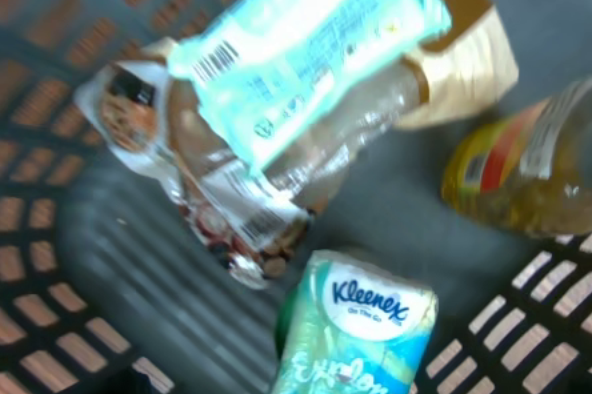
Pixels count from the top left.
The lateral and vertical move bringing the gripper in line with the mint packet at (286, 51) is 31 millimetres left and 61 millimetres up.
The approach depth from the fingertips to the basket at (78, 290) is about 145 millimetres.
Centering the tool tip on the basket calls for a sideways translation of 163 millimetres left.
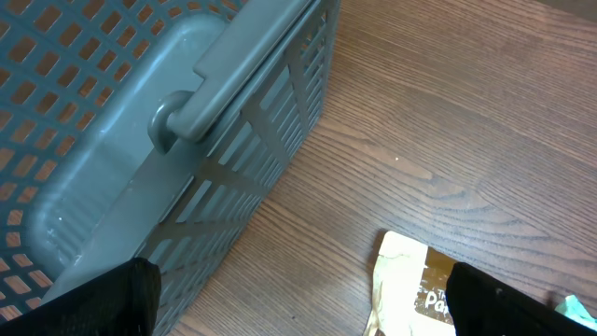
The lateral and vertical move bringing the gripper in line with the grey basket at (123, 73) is 218 millimetres left and 14 millimetres up.
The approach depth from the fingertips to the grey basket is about 316 millimetres.
